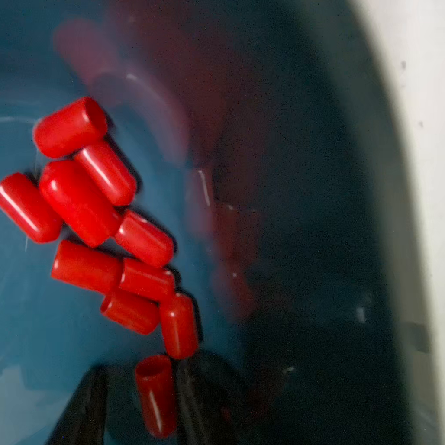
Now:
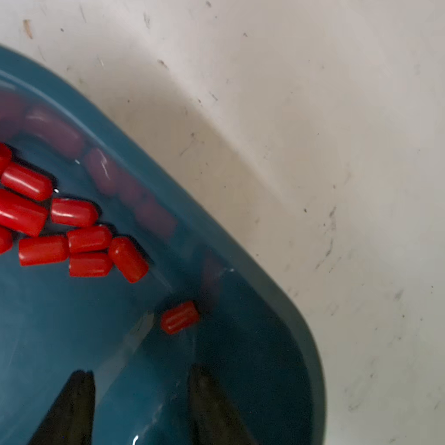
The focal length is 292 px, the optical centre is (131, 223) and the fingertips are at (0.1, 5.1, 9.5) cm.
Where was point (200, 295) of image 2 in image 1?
[241, 398]
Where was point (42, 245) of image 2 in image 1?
[89, 264]
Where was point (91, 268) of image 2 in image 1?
[132, 317]
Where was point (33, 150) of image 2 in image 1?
[132, 134]
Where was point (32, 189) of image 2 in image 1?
[110, 187]
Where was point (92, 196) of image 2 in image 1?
[174, 226]
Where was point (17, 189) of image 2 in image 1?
[94, 178]
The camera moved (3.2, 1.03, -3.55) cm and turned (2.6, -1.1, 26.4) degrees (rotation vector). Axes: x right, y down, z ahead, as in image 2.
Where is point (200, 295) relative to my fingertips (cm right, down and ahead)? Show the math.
Same point in image 1: (241, 398)
Lens distortion: small
With the camera's turn undone = (241, 398) rotated by (-2.6, 1.1, -26.4) degrees = (322, 346)
Shift in x = 322 − 200 = 122 px
Pixels from centre = 322 − 131 = 191 px
Depth = (focal length × move right − pixels from centre × move ahead) / shift = (292 × 3.2 − 191 × (-3.55)) / 122 = (934.4 − (-678.05)) / 122 = 1612.45 / 122 = 13.2 cm
Right of the camera ≈ 3.1 cm
Down from the camera ≈ 3.0 cm
From the fingertips = (right, down, depth) − fingertips = (3.1, 3.0, 13.2) − (0.1, 5.1, 9.5) = (3.0, -2.1, 3.7) cm
Would closing now pinch that exact spot? no
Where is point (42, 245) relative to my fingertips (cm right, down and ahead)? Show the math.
Same point in image 1: (89, 264)
Lens distortion: small
With the camera's turn undone = (89, 264) rotated by (-2.6, 1.1, -26.4) degrees = (120, 290)
Shift in x = 120 − 42 = 78 px
Pixels from centre = 120 − 131 = -11 px
Depth = (focal length × move right − pixels from centre × move ahead) / shift = (292 × 3.2 − (-11) × (-3.55)) / 78 = (934.4 − 39.05) / 78 = 895.35 / 78 = 11.5 cm
Right of the camera = (x − centre x) × depth / focal length = (42 − 131) × 11.5 / 292 = -3.5 cm
Down from the camera = (y − centre y) × depth / focal length = (245 − 223) × 11.5 / 292 = 0.9 cm
From the fingertips = (right, down, depth) − fingertips = (-3.5, 0.9, 11.5) − (0.1, 5.1, 9.5) = (-3.6, -4.2, 2.0) cm
Would closing now pinch that exact spot? no
